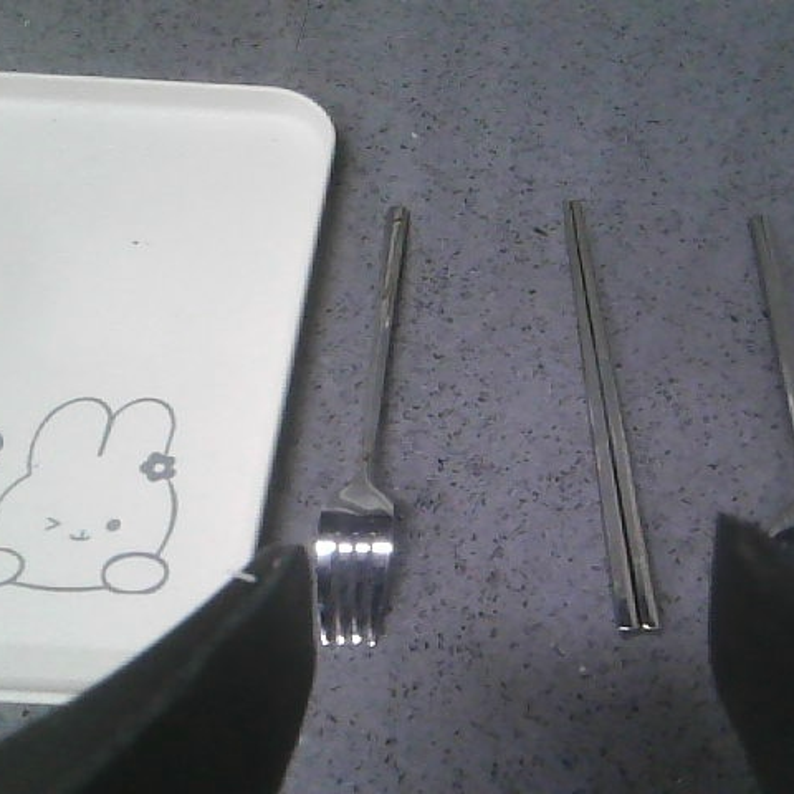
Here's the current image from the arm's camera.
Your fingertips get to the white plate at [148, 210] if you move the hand 15.4 cm left, 1.5 cm up and 25.1 cm forward.
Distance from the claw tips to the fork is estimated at 16.8 cm.
